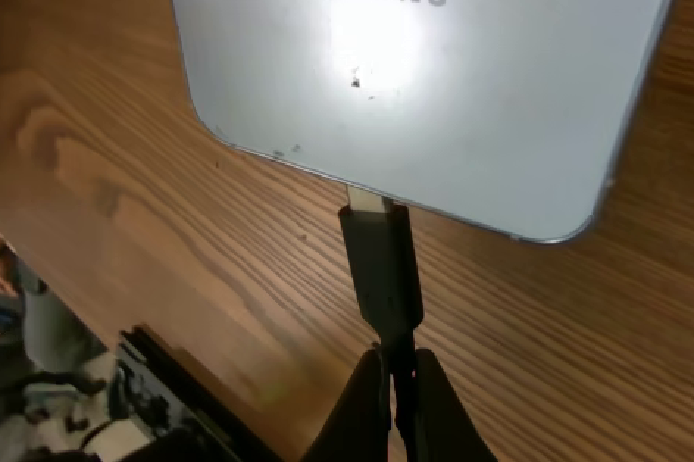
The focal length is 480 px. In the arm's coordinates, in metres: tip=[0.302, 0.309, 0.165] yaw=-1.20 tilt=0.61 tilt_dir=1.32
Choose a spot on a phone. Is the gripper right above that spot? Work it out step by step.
Phone: at (419, 65)
Where the gripper would land: (569, 238)
Gap right in the image ≈ 0.017 m (measured parallel to the ground, though from here the point appears left of the landing spot)
Gap up in the image ≈ 0.055 m
Image right, in the arm's axes = (cos(yaw), sin(yaw)) = (cos(-1.20), sin(-1.20)) = (0.362, -0.932)
Image up, in the arm's axes = (-sin(yaw), cos(yaw)) = (0.932, 0.362)
Move = gap right × image right + gap up × image up = 0.017 × (0.362, -0.932) + 0.055 × (0.932, 0.362) = (0.057, 0.004) m
Goal = tip + move = (0.302, 0.309) + (0.057, 0.004) = (0.359, 0.313) m
Length of the move = √(0.057² + 0.004²) = 0.057 m
Lined up (within 0.02 m)? 0.057 ≥ 0.02, so no
